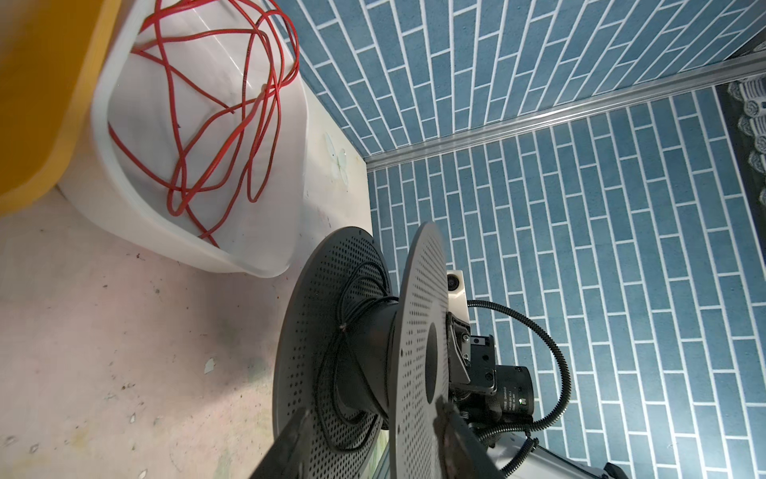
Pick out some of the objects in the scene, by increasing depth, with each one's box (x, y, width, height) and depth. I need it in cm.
1. red cable: [109, 0, 190, 247], 22.0 cm
2. white plastic bin: [59, 0, 249, 277], 26.9 cm

